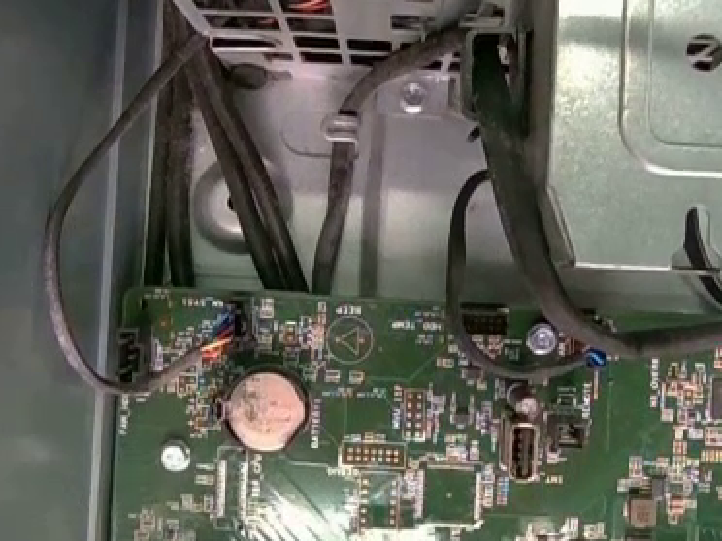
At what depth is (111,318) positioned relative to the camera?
201mm

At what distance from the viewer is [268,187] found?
0.21 metres

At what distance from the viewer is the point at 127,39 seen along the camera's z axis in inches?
7.84

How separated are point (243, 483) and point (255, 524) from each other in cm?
1.1

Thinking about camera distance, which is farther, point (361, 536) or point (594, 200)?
point (361, 536)

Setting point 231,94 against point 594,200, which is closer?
point 594,200

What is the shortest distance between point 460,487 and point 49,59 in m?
0.14

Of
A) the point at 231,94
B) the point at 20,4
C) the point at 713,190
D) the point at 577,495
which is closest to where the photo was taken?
the point at 713,190

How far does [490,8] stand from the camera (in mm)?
154

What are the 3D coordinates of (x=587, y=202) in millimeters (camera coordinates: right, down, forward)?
(36, -11, 120)

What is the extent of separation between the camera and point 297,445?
0.669 feet

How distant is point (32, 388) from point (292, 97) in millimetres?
107

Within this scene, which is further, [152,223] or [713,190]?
[152,223]

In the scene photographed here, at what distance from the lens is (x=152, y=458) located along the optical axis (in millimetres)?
206

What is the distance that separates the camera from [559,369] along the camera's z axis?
0.655ft

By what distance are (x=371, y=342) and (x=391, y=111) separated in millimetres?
65

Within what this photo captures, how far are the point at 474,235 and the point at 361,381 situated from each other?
0.171ft

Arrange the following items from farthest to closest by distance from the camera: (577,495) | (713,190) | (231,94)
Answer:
(231,94) → (577,495) → (713,190)

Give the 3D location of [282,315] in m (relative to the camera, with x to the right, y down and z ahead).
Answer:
(-0.020, 0.012, 0.204)

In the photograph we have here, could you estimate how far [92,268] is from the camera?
0.19 metres

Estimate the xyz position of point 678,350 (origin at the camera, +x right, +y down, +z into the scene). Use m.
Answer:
(0.080, 0.020, 0.191)

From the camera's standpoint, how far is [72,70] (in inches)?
6.86

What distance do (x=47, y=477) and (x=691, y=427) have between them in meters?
0.16
